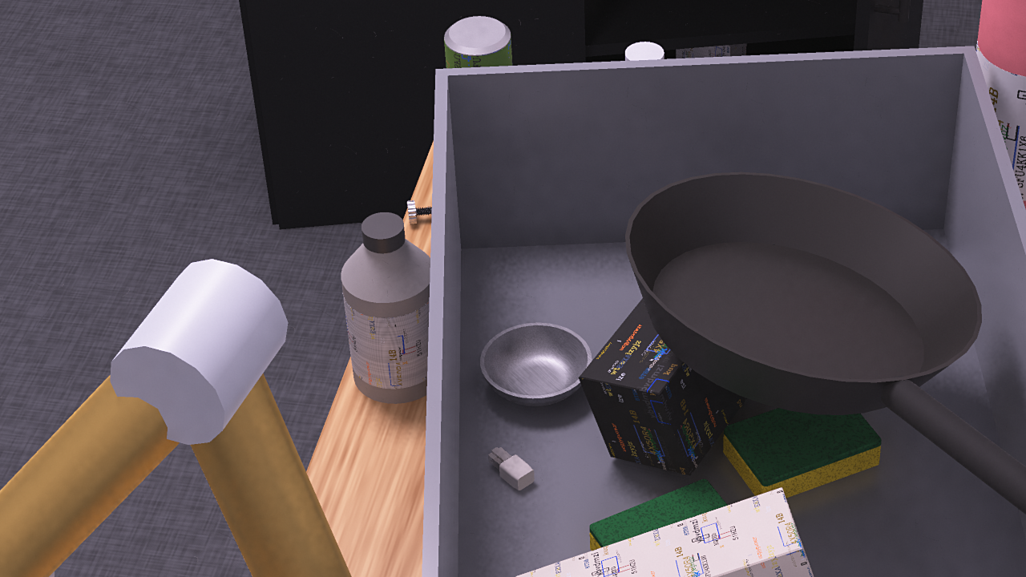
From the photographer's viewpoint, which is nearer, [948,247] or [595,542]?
[595,542]

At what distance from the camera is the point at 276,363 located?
2.545 metres

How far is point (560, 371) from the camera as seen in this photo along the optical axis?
5.119 ft

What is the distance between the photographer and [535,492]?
147.4 centimetres

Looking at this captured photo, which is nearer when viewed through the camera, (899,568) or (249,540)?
(249,540)

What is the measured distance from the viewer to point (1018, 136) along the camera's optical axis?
159.9 centimetres

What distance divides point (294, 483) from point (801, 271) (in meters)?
0.472

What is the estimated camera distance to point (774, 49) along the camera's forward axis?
2972mm

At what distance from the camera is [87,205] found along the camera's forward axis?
279.6 centimetres

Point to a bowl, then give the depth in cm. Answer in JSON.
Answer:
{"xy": [535, 363], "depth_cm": 156.8}

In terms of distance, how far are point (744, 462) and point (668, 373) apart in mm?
94

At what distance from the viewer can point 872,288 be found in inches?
57.83

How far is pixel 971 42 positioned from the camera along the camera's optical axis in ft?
9.821

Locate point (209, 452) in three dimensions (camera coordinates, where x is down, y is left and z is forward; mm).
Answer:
(86, 160, 1114)

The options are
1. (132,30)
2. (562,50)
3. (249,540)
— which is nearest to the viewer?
(249,540)

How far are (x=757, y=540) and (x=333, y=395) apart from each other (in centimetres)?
133.8

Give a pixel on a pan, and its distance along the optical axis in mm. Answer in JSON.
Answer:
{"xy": [812, 304], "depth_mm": 1438}

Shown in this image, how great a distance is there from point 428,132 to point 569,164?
1.044 metres

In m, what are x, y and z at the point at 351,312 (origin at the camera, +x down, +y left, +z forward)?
(0.017, 0.115, 1.512)
